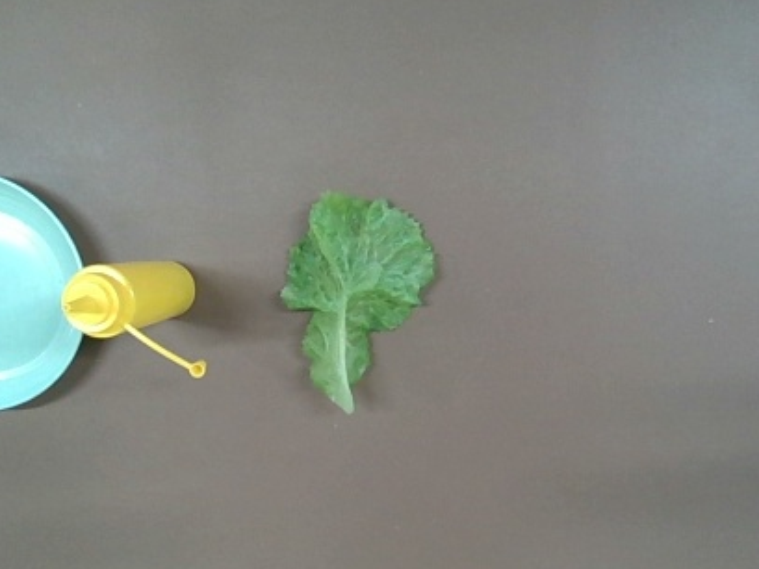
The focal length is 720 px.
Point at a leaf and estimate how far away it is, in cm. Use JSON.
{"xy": [362, 265], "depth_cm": 57.2}
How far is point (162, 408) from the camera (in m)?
0.620
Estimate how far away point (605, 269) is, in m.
0.577
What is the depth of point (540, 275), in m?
0.581
